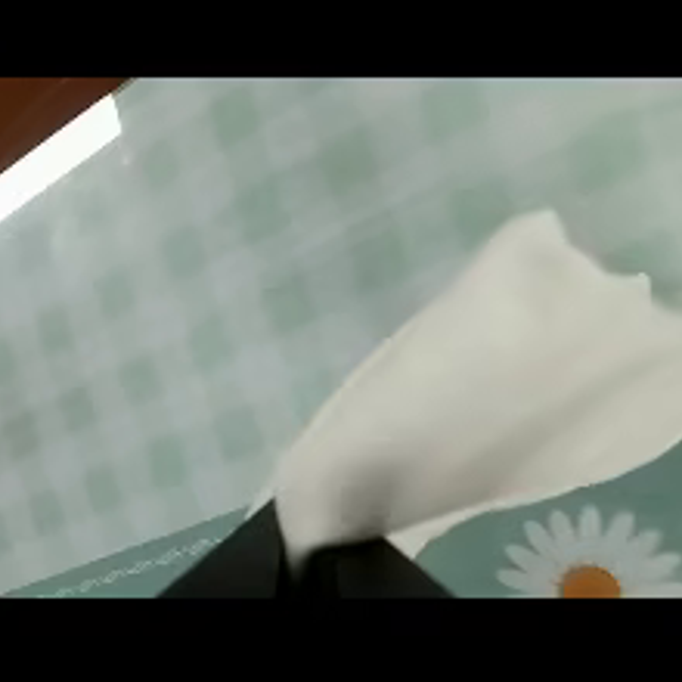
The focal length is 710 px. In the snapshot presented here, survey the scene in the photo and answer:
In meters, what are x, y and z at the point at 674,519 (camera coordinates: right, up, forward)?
(0.213, -0.115, 0.467)

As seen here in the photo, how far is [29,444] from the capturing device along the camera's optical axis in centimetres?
68.1

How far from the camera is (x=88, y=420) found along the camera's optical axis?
652 millimetres

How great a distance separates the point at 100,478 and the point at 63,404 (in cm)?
8.1

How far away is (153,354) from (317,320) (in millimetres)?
162

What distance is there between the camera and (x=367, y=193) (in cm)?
54.3

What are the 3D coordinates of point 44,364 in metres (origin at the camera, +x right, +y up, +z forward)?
(-0.286, -0.022, 0.671)

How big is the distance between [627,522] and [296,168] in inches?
13.79

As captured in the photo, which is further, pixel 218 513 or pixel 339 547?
pixel 218 513

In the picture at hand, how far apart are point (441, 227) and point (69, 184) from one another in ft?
1.169

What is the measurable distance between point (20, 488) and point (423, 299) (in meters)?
0.450

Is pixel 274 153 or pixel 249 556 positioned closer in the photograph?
pixel 249 556

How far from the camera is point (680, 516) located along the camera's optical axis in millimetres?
465

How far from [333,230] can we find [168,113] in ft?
0.615

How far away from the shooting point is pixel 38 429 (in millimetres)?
676

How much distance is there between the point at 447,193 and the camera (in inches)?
20.46

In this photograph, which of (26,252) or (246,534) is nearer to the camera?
(246,534)

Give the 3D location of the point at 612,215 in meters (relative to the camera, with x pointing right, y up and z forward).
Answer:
(0.174, 0.081, 0.477)

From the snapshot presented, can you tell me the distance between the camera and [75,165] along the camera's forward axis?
65.3 centimetres

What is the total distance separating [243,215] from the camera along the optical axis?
1.917 feet

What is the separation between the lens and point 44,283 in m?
0.670
